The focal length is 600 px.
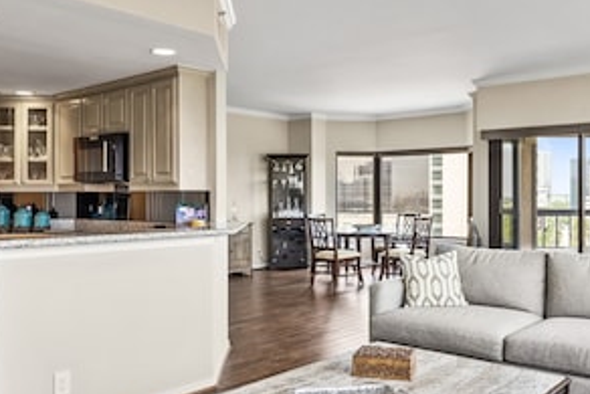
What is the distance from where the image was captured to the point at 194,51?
3981 millimetres

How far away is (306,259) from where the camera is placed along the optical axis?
10.1 metres

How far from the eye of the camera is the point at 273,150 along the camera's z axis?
33.8ft

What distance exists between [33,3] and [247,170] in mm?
6958

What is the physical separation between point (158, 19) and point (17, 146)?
11.2ft

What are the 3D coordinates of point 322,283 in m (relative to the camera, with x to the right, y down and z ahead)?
(0.40, 1.21, 8.39)

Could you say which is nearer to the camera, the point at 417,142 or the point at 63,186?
the point at 63,186

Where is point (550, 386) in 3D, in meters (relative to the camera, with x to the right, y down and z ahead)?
(1.04, 0.77, 2.37)

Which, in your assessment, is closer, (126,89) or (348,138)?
(126,89)

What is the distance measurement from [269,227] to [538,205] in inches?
185

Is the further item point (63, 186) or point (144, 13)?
point (63, 186)

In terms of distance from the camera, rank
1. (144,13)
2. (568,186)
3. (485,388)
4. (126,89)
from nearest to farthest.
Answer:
(485,388) → (144,13) → (126,89) → (568,186)

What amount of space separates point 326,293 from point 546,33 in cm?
410

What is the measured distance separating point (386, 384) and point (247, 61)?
4.41 m

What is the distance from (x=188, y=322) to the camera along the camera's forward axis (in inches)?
151

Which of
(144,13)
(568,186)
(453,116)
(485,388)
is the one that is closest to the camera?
(485,388)

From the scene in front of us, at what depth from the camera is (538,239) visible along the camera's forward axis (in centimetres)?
689

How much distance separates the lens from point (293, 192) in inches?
401

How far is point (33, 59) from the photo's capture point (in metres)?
4.37

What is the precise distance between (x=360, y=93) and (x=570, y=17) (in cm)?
395

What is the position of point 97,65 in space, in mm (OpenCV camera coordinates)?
(-1429, -966, 4572)

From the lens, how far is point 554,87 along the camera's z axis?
632 centimetres

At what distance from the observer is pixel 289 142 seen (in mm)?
10486
